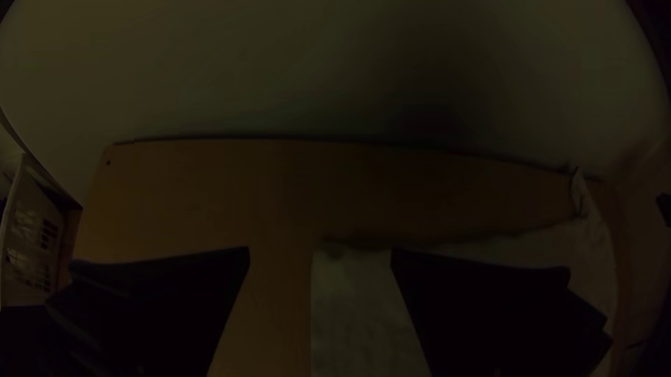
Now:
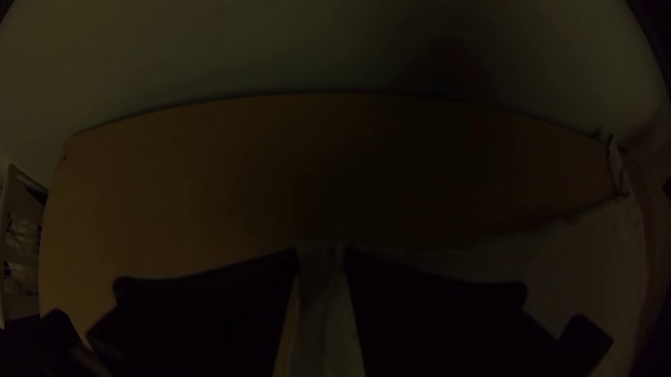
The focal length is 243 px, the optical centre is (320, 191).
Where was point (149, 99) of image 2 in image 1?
[201, 127]
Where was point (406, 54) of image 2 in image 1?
[397, 116]
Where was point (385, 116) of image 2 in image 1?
[379, 161]
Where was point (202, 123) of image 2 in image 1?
[251, 155]
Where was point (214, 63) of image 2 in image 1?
[262, 111]
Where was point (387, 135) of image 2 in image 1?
[380, 174]
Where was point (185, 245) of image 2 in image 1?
[242, 239]
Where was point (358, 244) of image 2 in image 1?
[360, 241]
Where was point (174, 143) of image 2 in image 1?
[229, 167]
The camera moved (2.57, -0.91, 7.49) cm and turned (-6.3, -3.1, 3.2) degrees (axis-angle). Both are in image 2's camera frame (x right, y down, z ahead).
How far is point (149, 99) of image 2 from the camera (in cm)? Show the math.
Match in image 1: (201, 127)
Lens distortion: too large to triangulate
Depth by eye ≈ 15.9 cm
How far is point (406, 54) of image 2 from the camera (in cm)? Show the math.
Match in image 1: (397, 116)
Lens distortion: too large to triangulate
Depth by eye ≈ 14.5 cm
